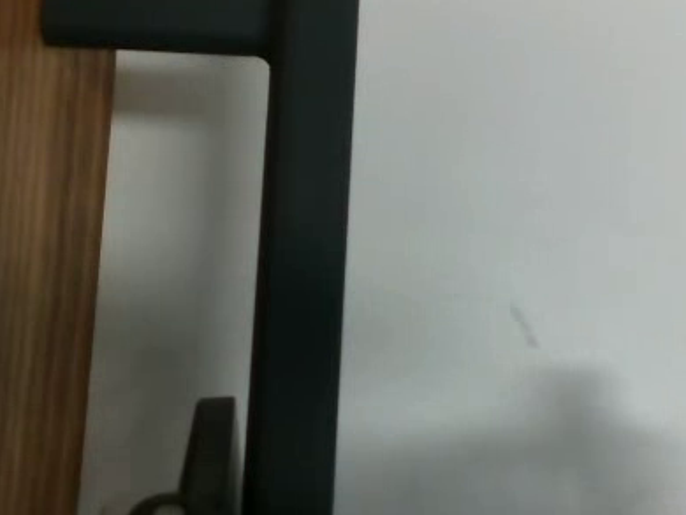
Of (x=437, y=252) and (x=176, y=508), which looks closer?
(x=176, y=508)

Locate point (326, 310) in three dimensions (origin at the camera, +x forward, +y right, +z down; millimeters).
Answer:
(158, -2, 8)

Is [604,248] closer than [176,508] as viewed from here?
No

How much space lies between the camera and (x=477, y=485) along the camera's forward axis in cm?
22.5

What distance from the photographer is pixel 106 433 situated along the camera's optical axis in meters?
0.227

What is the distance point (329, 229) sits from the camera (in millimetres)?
161

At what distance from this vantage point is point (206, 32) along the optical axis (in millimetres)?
176

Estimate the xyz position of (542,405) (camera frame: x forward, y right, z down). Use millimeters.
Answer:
(228, 42, 32)

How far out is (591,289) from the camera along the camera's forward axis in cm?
23.2

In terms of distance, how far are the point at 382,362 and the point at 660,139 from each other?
7.8cm

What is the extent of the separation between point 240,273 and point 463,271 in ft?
0.161

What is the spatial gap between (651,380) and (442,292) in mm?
47

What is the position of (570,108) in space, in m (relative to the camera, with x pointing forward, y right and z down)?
(0.240, 0.050, -0.033)

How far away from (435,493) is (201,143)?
0.304 ft

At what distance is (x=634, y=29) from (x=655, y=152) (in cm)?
2.9

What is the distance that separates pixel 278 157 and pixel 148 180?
8.3cm

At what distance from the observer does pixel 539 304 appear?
23.2cm

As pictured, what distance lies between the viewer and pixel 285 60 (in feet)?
0.544

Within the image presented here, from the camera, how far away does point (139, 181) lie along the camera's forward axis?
0.238 metres

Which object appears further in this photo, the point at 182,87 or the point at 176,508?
the point at 182,87

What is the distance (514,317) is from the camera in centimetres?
23.2
